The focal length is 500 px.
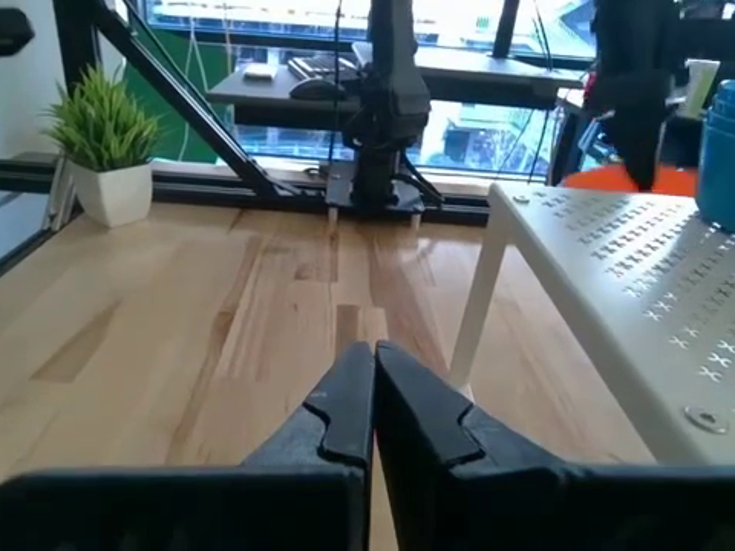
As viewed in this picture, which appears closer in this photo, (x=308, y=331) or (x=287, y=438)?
(x=287, y=438)

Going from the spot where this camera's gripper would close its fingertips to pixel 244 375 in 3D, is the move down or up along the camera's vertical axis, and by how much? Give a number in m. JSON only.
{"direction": "down", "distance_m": 0.055}

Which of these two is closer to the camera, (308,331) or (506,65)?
(308,331)

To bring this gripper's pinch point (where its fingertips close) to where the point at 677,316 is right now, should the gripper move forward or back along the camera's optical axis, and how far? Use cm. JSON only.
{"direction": "forward", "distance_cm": 7.2}

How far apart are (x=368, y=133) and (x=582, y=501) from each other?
0.607 m

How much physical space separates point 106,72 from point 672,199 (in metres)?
0.593

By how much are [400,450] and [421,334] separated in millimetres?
352

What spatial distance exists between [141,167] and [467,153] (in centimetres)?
298.6

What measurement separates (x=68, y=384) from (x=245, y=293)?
0.560 ft

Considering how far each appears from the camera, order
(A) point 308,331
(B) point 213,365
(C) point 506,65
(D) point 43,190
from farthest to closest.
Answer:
(C) point 506,65, (D) point 43,190, (A) point 308,331, (B) point 213,365

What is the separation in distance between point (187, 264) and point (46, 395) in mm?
204

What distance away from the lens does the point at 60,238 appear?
0.516 metres

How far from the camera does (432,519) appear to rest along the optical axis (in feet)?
0.215

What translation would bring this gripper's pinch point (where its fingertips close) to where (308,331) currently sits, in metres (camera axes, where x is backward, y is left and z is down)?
(-0.306, 0.052, 0.028)

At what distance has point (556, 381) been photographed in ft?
1.286

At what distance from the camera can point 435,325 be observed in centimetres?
44.3

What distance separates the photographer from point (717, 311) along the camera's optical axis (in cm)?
18.8

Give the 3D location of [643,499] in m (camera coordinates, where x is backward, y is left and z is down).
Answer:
(-0.036, -0.019, 0.016)

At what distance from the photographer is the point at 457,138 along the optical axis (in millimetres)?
3284

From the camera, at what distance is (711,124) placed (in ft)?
0.841

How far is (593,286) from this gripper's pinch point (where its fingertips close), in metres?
0.120

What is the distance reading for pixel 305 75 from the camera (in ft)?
3.972

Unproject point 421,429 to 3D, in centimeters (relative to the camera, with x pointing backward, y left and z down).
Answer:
(-6.8, -0.7, 2.1)

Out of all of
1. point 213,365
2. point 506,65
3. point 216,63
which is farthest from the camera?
point 216,63

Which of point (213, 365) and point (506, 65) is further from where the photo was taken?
point (506, 65)

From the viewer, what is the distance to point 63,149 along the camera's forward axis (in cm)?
51.3

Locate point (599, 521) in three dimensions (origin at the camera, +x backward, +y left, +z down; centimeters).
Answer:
(-3.6, -1.6, 1.7)
